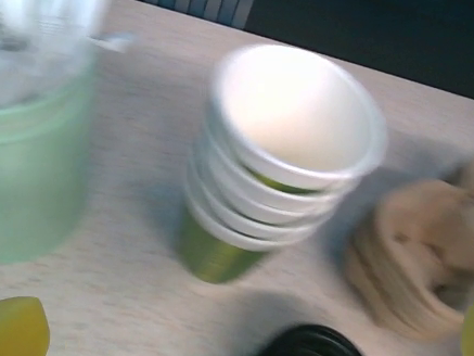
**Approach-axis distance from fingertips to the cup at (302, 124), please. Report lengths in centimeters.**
15.3 centimeters forward.

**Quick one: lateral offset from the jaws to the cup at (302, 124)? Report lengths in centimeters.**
Roughly 2.6 centimeters to the right.

